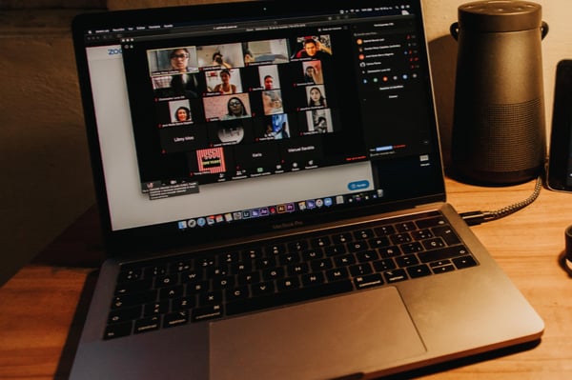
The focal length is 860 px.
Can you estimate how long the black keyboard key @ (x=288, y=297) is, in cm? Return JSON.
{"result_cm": 9.1}
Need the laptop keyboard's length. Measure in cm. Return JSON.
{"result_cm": 26.1}
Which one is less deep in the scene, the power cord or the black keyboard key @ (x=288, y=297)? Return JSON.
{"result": "black keyboard key"}
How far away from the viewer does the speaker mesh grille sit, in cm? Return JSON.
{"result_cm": 73.4}
